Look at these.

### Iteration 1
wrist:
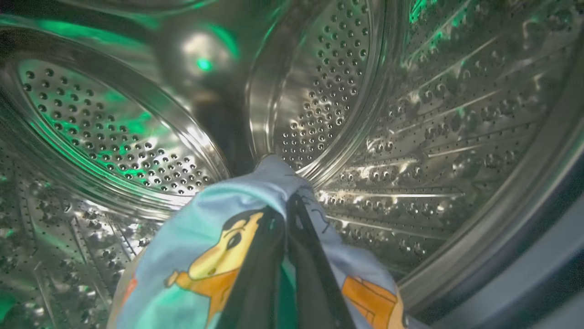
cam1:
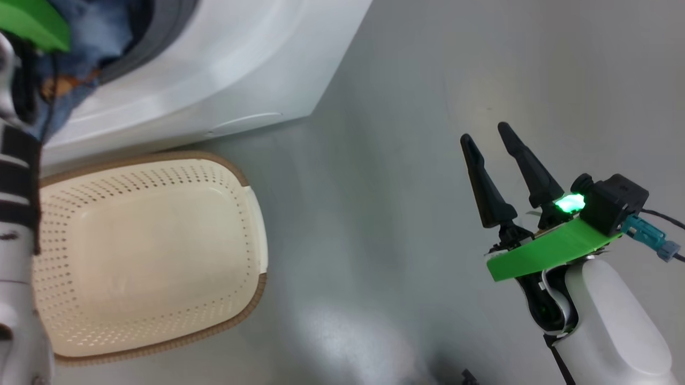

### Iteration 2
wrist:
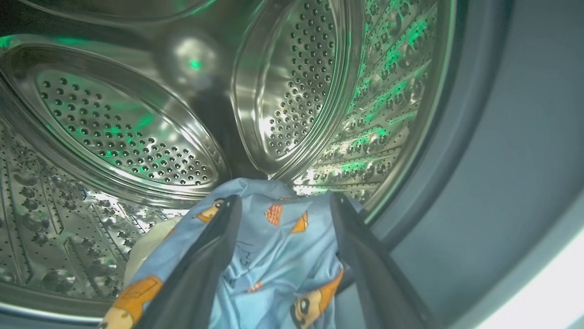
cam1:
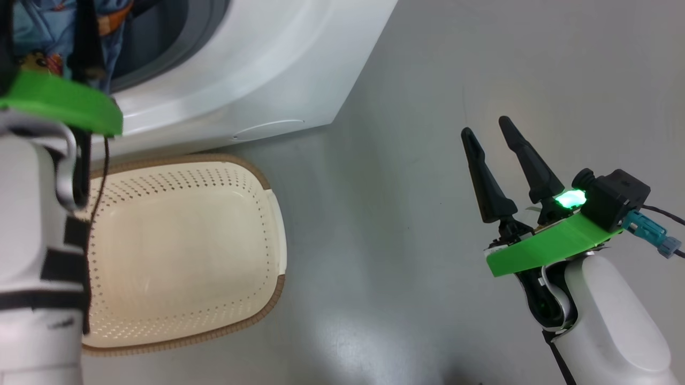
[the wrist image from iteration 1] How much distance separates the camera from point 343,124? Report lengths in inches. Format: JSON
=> {"value_in": 13.0}
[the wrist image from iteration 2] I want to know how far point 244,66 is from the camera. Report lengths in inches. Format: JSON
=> {"value_in": 13.2}
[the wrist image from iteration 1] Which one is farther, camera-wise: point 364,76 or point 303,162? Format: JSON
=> {"value": "point 303,162"}
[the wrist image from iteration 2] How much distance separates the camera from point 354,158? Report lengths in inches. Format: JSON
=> {"value_in": 13.8}
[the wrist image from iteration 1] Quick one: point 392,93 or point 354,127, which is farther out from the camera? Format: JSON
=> {"value": "point 354,127"}
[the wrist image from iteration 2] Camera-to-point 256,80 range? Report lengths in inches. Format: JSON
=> {"value_in": 13.9}
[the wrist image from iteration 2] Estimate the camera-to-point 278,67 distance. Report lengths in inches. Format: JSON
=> {"value_in": 14.1}
